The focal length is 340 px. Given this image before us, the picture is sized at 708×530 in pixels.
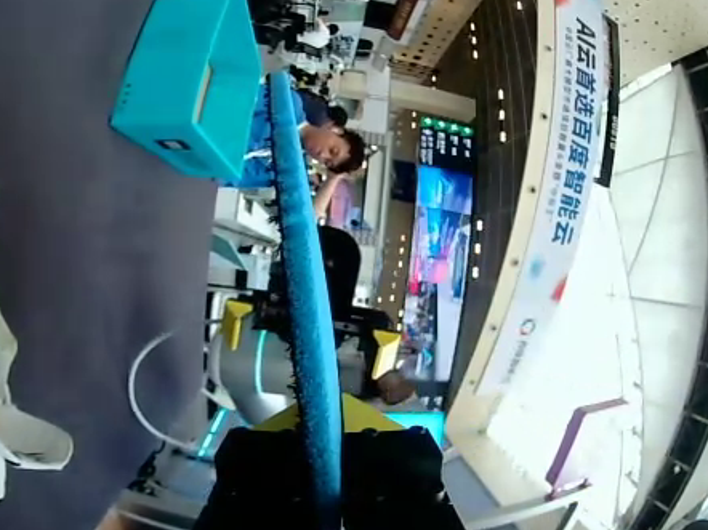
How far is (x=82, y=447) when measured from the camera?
12.89 inches

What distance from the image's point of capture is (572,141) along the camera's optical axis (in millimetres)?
5339

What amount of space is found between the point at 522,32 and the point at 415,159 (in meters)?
3.85

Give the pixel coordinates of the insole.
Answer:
[303, 290]

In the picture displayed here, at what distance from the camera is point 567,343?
17.361 ft

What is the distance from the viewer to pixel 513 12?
528.0cm

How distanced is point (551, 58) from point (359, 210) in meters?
5.24

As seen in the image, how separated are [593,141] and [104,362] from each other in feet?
25.09

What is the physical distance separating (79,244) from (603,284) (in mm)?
6561

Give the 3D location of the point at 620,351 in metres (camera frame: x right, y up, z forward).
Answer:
(4.385, -1.392, 4.139)

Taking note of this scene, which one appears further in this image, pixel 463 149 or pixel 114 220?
pixel 463 149

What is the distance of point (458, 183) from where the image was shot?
7.11 meters

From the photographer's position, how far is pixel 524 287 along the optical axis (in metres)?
5.70

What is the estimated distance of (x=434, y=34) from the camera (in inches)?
269.34

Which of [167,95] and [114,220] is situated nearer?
[167,95]

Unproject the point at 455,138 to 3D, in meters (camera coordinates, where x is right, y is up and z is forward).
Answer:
(2.336, 2.863, 7.099)

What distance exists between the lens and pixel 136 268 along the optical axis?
533 mm

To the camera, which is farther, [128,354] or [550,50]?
[550,50]
